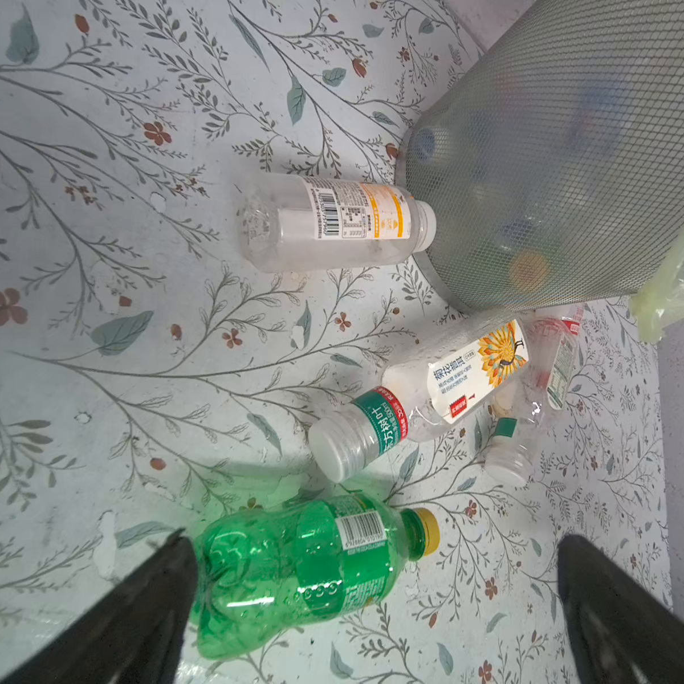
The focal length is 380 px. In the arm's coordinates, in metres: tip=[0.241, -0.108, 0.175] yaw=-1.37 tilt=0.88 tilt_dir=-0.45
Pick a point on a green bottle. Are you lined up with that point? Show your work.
Green bottle: pixel (301, 564)
Going straight down, the gripper lands at: (206, 480)
Error right in the picture ≈ 0.037 m
Error up in the picture ≈ -0.037 m
Picture right, in the arm's axes = (cos(yaw), sin(yaw)) = (cos(-1.37), sin(-1.37)) = (0.199, -0.980)
Picture up, in the arm's axes = (-sin(yaw), cos(yaw)) = (0.980, 0.199)
Move = error right × picture right + error up × picture up = 0.037 × (0.199, -0.980) + (-0.037) × (0.980, 0.199) = (-0.029, -0.044) m
Target = tip + move = (0.241, -0.108) + (-0.029, -0.044) = (0.212, -0.152) m
Length of the move = √((-0.029)² + (-0.044)²) = 0.053 m
Lined up (within 0.02 m)? 0.053 ≥ 0.02, so no
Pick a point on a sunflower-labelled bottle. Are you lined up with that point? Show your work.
Sunflower-labelled bottle: pixel (431, 388)
Going straight down, the gripper lands at: (206, 480)
Error right in the picture ≈ 0.133 m
Error up in the picture ≈ 0.052 m
Picture right, in the arm's axes = (cos(yaw), sin(yaw)) = (cos(-1.37), sin(-1.37)) = (0.199, -0.980)
Picture up, in the arm's axes = (-sin(yaw), cos(yaw)) = (0.980, 0.199)
Move = error right × picture right + error up × picture up = 0.133 × (0.199, -0.980) + 0.052 × (0.980, 0.199) = (0.077, -0.120) m
Target = tip + move = (0.241, -0.108) + (0.077, -0.120) = (0.318, -0.228) m
Length of the move = √(0.077² + (-0.120)²) = 0.143 m
Lined up (within 0.02 m)? 0.143 ≥ 0.02, so no
